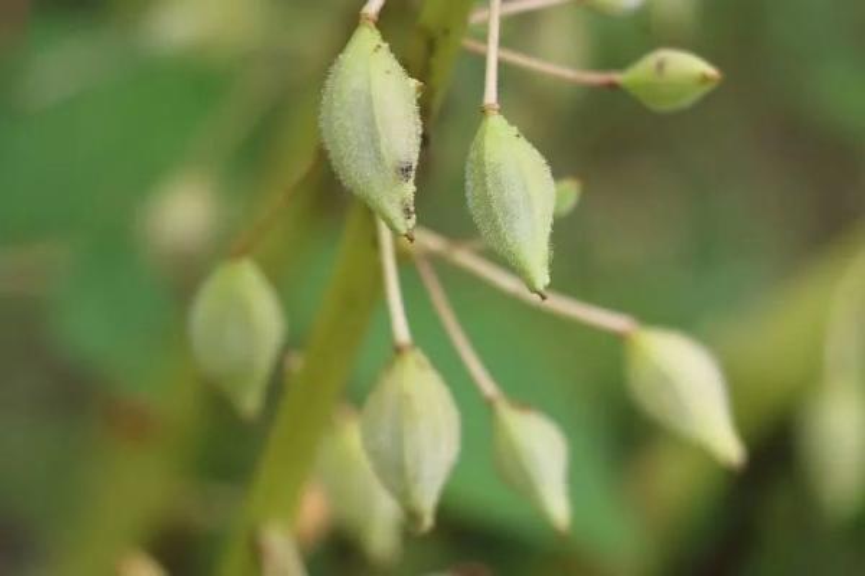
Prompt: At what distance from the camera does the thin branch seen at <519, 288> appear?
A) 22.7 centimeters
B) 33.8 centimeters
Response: A

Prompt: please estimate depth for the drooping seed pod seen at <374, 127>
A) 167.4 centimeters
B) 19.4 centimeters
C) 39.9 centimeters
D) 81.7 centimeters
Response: B

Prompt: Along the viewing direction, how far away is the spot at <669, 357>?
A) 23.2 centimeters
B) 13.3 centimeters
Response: A

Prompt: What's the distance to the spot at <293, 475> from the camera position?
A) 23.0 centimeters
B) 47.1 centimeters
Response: A

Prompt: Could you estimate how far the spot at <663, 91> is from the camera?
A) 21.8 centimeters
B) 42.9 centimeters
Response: A

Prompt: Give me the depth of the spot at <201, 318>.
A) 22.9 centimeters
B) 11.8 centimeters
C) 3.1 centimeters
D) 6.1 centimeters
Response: A

